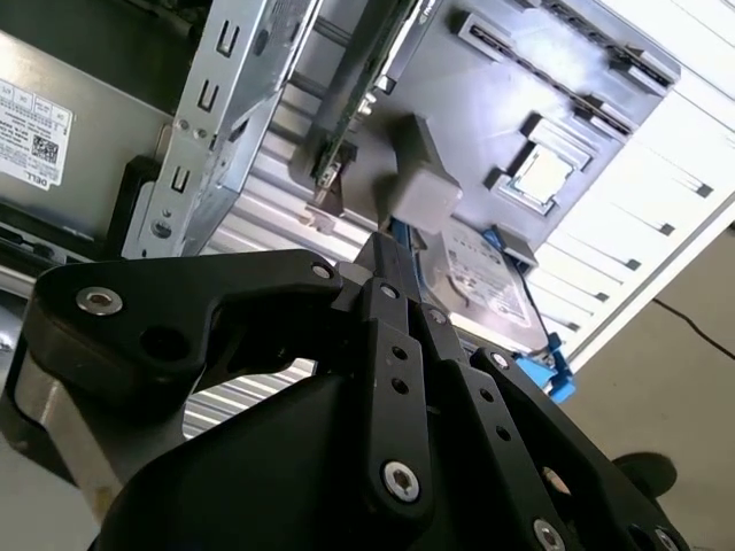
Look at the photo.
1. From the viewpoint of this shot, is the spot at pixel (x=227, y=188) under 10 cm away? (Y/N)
N
